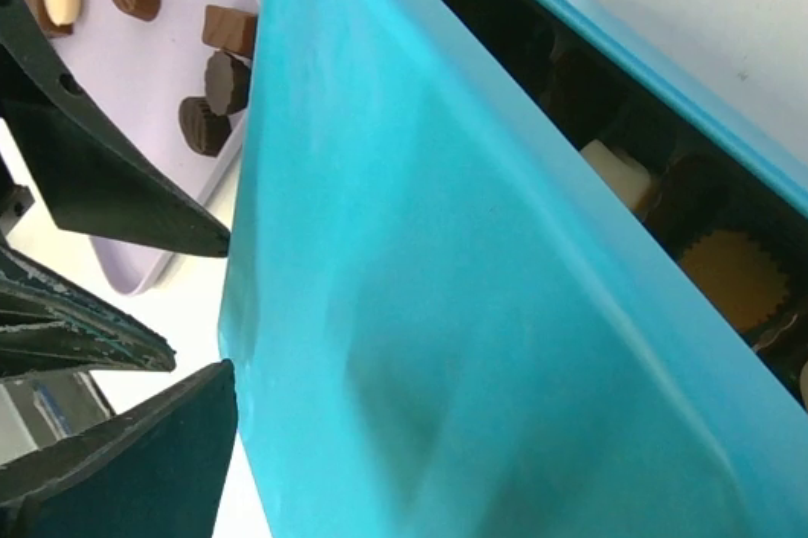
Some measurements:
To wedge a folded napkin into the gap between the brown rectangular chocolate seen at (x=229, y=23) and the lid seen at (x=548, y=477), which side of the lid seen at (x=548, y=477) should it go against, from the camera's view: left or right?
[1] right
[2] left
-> 2
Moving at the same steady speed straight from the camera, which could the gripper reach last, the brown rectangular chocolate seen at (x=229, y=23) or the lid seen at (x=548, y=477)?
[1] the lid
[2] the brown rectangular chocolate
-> 2
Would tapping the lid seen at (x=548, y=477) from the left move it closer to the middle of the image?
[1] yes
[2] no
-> 2
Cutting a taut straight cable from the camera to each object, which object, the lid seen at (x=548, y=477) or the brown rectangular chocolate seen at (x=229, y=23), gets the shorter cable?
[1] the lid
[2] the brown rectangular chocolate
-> 1
